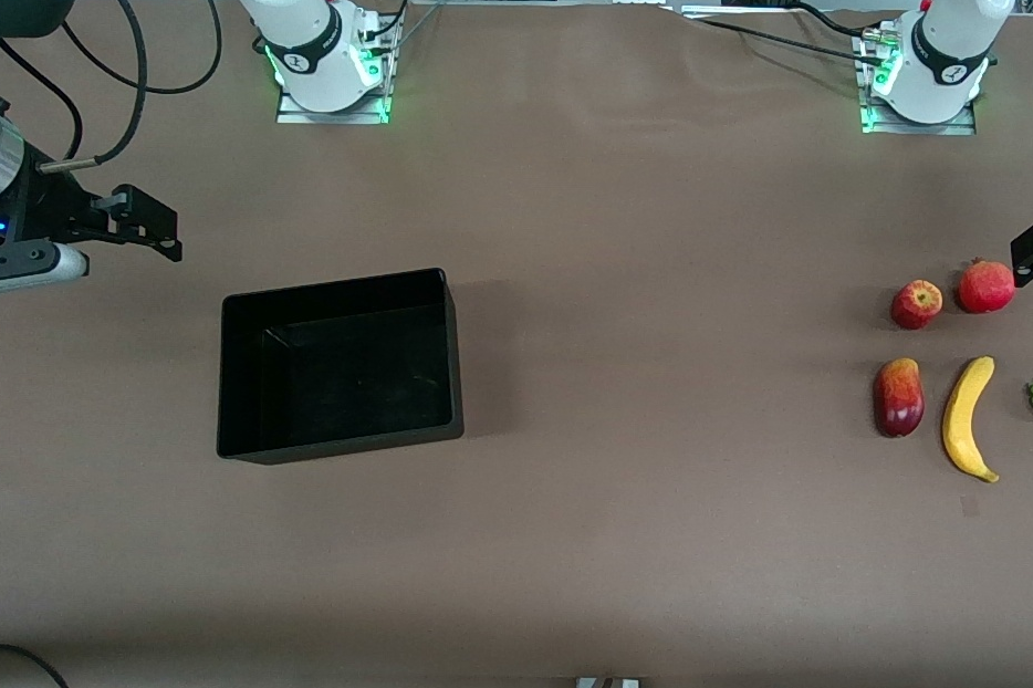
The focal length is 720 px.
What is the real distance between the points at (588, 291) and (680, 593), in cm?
48.1
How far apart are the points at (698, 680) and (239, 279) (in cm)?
93.4
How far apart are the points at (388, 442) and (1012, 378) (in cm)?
95.1
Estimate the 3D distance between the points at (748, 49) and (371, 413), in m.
0.912
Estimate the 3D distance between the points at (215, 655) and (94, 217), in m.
0.641
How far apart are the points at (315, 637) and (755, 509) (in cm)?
63.7
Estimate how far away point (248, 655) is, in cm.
97.8
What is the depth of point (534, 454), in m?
1.070
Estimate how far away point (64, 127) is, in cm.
125.5
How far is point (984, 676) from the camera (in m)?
0.973
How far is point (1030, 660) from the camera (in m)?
0.981
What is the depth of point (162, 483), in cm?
105.3
